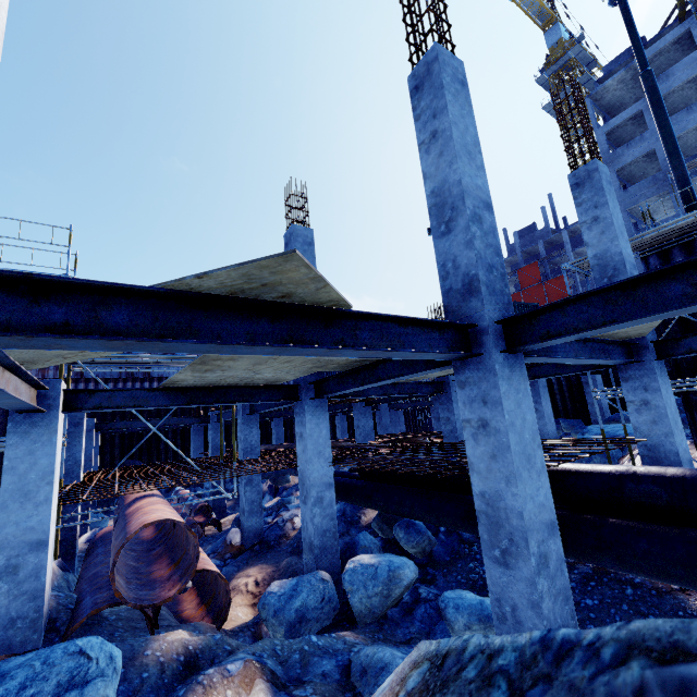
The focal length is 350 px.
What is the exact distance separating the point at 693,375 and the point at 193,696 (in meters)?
12.8

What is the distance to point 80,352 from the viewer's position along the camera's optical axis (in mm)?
3738

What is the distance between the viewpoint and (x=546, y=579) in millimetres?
3600

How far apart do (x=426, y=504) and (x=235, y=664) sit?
15.0 feet

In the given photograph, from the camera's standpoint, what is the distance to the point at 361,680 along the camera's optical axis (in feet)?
13.8

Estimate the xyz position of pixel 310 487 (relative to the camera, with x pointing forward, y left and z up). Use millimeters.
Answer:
(7672, 827, -3057)

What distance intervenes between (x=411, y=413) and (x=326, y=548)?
3452 cm

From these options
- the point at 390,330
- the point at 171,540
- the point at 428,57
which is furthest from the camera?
the point at 171,540

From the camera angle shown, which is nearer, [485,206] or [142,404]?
[485,206]

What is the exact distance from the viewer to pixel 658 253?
10.2 m

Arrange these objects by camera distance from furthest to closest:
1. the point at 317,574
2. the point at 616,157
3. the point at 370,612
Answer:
1. the point at 616,157
2. the point at 317,574
3. the point at 370,612

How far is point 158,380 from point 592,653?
2724 cm

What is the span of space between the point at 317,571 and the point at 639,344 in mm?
7945

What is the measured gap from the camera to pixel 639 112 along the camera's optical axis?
31.2m

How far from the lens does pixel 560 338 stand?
3512 millimetres

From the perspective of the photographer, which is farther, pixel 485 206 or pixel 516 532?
pixel 485 206

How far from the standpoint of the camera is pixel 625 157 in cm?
3097

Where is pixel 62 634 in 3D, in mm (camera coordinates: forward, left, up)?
(5234, 4294, -4294)

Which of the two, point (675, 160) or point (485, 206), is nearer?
point (485, 206)

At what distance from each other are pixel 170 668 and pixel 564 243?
69.0 m

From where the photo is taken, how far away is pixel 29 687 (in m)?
3.16

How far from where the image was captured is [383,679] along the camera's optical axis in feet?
13.2

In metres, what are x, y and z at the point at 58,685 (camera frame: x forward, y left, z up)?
(3.23, 2.69, -3.12)
